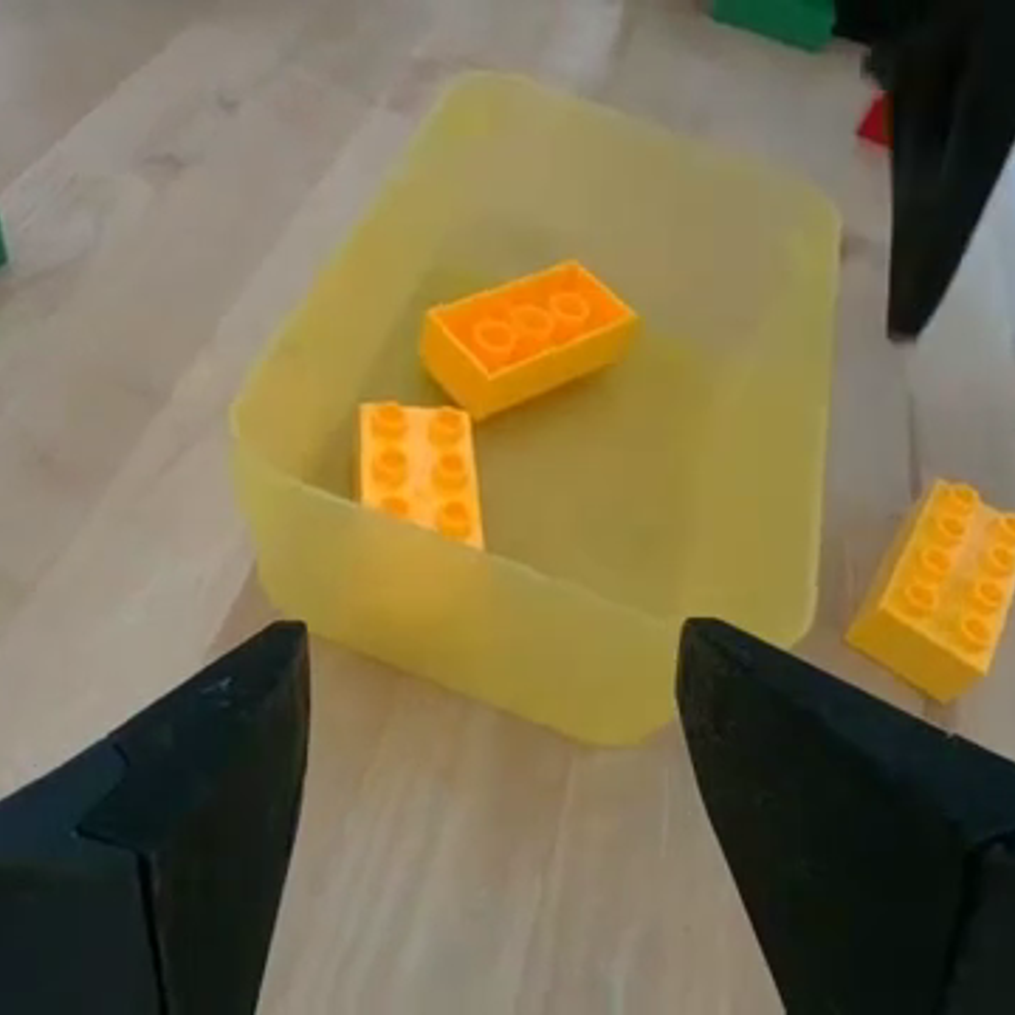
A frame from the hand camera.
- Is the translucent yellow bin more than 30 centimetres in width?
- nope
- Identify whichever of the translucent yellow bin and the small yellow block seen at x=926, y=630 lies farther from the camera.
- the translucent yellow bin
